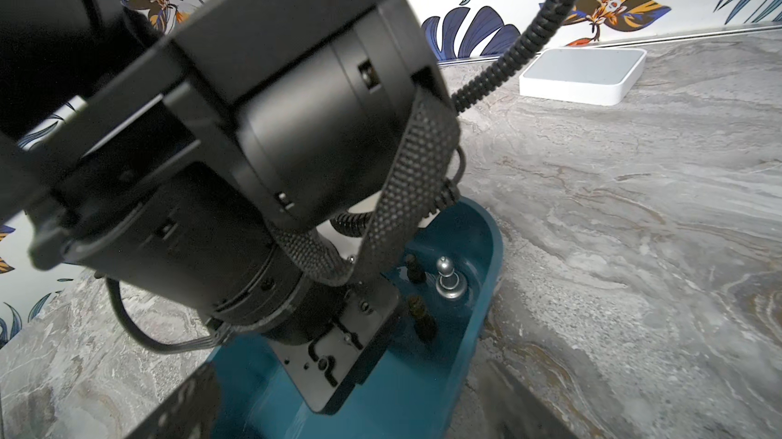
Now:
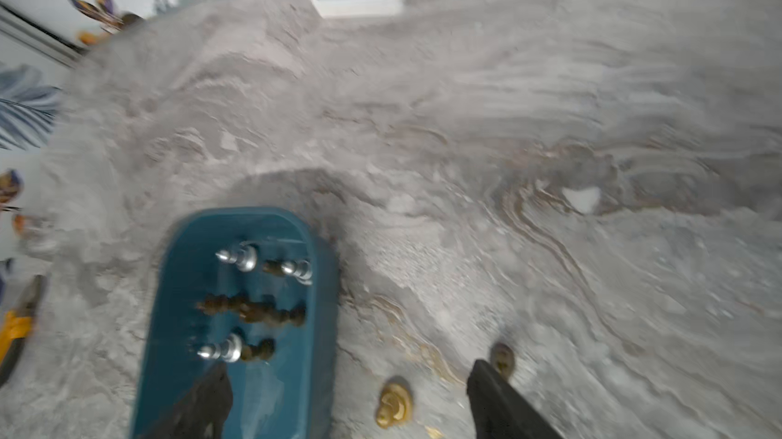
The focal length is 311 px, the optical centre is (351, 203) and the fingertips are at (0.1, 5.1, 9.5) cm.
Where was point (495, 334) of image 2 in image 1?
out of view
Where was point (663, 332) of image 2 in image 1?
out of view
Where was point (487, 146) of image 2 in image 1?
[727, 239]
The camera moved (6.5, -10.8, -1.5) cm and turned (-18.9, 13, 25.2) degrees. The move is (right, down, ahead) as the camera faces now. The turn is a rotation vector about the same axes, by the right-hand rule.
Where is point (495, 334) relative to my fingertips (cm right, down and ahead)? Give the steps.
In image 1: out of view, so can't triangulate
Estimated depth: about 22.2 cm
Right of the camera: about 10.3 cm
Down from the camera: about 8.8 cm
From the fingertips = (right, down, depth) - fingertips = (10.3, 8.8, 22.2) - (0.1, 5.1, 9.5) = (10.2, 3.7, 12.7) cm
Between the fingers? no
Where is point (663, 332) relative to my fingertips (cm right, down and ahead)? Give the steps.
In image 1: out of view, so can't triangulate
Estimated depth: about 18.9 cm
Right of the camera: about 19.1 cm
Down from the camera: about 7.4 cm
From the fingertips = (right, down, depth) - fingertips = (19.1, 7.4, 18.9) - (0.1, 5.1, 9.5) = (19.0, 2.3, 9.4) cm
Between the fingers? no
